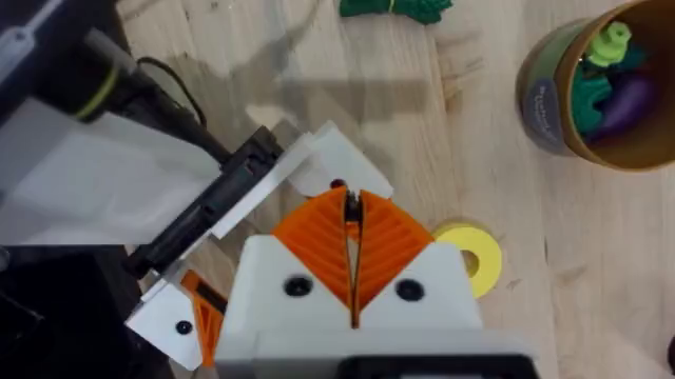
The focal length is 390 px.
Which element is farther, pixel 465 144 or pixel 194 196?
pixel 465 144

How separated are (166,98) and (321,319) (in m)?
0.152

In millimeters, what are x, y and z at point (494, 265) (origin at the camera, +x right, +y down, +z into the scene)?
(166, 90, 423)

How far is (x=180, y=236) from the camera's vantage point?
0.682 ft

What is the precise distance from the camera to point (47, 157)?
0.116 m

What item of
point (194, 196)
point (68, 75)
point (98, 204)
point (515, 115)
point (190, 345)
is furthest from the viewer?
point (515, 115)

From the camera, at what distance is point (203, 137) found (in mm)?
212

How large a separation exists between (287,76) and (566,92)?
24.4 centimetres

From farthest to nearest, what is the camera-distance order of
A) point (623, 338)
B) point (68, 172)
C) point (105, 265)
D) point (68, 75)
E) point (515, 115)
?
point (105, 265) > point (623, 338) > point (515, 115) > point (68, 172) > point (68, 75)

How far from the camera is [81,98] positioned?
9.5 centimetres

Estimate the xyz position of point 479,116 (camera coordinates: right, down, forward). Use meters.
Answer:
(0.142, -0.070, 0.401)

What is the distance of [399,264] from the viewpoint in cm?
15.3

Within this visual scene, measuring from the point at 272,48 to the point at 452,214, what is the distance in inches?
10.03

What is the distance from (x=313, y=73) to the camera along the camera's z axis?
1.243 ft

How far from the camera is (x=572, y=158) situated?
1.374 ft

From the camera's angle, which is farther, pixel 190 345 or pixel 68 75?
pixel 190 345

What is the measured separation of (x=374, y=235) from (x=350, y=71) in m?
0.252

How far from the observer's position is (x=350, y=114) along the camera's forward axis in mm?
390

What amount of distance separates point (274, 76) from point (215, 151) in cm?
18.7

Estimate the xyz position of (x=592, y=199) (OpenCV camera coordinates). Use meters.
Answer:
(0.279, 0.018, 0.430)

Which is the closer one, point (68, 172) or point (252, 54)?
point (68, 172)

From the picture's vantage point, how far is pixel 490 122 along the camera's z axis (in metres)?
0.403

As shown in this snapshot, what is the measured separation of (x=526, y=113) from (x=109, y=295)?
1454mm
